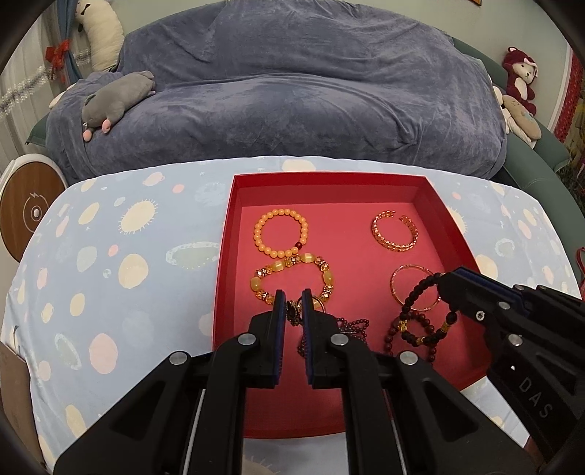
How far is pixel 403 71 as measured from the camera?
2.560 ft

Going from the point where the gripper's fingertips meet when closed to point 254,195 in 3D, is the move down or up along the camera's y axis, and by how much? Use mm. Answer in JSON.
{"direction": "up", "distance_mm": 83}

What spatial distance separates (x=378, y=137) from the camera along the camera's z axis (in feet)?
2.271

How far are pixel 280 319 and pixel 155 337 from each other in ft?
0.518

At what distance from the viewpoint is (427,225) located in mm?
252

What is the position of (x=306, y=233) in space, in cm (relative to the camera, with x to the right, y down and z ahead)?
(1.5, -0.4, 24.3)

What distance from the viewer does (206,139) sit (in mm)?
661

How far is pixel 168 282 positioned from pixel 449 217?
0.313m

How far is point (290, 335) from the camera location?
18.0 centimetres

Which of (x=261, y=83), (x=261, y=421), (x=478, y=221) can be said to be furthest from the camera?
(x=261, y=83)

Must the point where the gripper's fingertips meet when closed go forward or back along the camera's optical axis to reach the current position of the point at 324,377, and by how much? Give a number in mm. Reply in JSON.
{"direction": "back", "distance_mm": 66}

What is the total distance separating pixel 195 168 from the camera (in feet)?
1.074

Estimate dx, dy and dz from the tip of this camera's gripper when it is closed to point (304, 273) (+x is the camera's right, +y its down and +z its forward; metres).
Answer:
(0.011, 0.001, 0.087)

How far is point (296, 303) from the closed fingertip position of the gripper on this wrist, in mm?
67

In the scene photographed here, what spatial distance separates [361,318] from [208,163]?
31.4cm

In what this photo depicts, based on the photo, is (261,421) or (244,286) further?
(244,286)

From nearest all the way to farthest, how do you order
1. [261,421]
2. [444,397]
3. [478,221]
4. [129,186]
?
1. [444,397]
2. [261,421]
3. [478,221]
4. [129,186]

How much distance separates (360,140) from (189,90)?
0.784m

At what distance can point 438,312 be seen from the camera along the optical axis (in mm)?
187

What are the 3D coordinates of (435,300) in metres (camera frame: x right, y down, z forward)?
(0.150, 0.067, 0.195)

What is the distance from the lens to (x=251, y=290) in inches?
8.05

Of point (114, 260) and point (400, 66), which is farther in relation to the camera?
point (400, 66)

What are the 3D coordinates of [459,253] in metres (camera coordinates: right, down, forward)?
(0.178, 0.017, 0.193)

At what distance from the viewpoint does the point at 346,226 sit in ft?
0.836

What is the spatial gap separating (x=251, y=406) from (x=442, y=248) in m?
0.256

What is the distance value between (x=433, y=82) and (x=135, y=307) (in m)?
1.322

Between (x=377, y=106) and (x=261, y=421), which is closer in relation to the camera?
(x=261, y=421)
